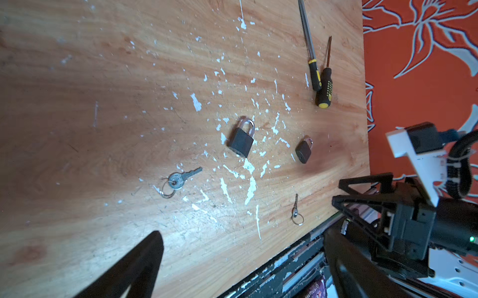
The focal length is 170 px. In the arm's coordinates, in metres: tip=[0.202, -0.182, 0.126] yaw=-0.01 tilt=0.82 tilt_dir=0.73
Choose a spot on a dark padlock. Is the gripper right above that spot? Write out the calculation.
Dark padlock: at (304, 148)
Spot straight below the gripper: (175, 197)
Error right in the picture ≈ 0.235 m
Error up in the picture ≈ 0.052 m
Picture right, in the arm's axes = (cos(yaw), sin(yaw)) = (cos(-0.01), sin(-0.01)) = (1.000, -0.010)
Picture up, in the arm's axes = (-sin(yaw), cos(yaw)) = (0.010, 1.000)
Move = error right × picture right + error up × picture up = 0.235 × (1.000, -0.010) + 0.052 × (0.010, 1.000) = (0.236, 0.050) m
Goal = tip + move = (0.202, -0.182) + (0.236, 0.050) = (0.438, -0.132) m
Distance to move = √(0.236² + 0.050²) = 0.241 m
Lined up (within 0.02 m)? 0.241 ≥ 0.02, so no
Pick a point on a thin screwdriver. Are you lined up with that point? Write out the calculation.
Thin screwdriver: at (312, 62)
Spot straight below the gripper: (175, 197)
Error right in the picture ≈ 0.273 m
Error up in the picture ≈ 0.222 m
Picture right, in the arm's axes = (cos(yaw), sin(yaw)) = (cos(-0.01), sin(-0.01)) = (1.000, -0.010)
Picture up, in the arm's axes = (-sin(yaw), cos(yaw)) = (0.010, 1.000)
Move = error right × picture right + error up × picture up = 0.273 × (1.000, -0.010) + 0.222 × (0.010, 1.000) = (0.275, 0.219) m
Goal = tip + move = (0.202, -0.182) + (0.275, 0.219) = (0.477, 0.037) m
Distance to move = √(0.275² + 0.219²) = 0.352 m
Lined up (within 0.02 m)? 0.352 ≥ 0.02, so no
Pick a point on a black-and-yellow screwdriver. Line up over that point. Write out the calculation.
Black-and-yellow screwdriver: at (324, 94)
Spot straight below the gripper: (175, 197)
Error right in the picture ≈ 0.294 m
Error up in the picture ≈ 0.158 m
Picture right, in the arm's axes = (cos(yaw), sin(yaw)) = (cos(-0.01), sin(-0.01)) = (1.000, -0.010)
Picture up, in the arm's axes = (-sin(yaw), cos(yaw)) = (0.010, 1.000)
Move = error right × picture right + error up × picture up = 0.294 × (1.000, -0.010) + 0.158 × (0.010, 1.000) = (0.296, 0.155) m
Goal = tip + move = (0.202, -0.182) + (0.296, 0.155) = (0.498, -0.027) m
Distance to move = √(0.296² + 0.155²) = 0.334 m
Lined up to begin with (within 0.02 m)? 0.334 ≥ 0.02, so no
